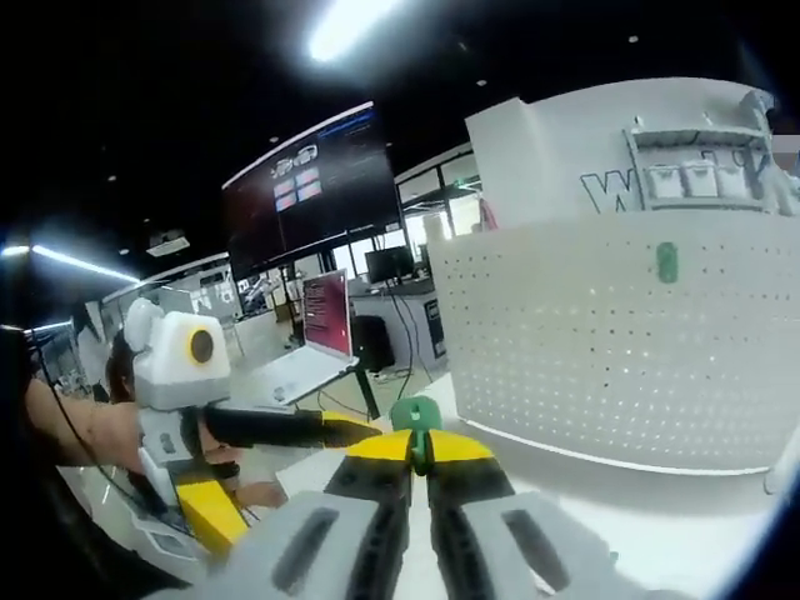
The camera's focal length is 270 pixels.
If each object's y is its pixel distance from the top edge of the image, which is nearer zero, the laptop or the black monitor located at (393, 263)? The black monitor
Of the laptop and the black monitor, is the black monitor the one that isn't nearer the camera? Yes
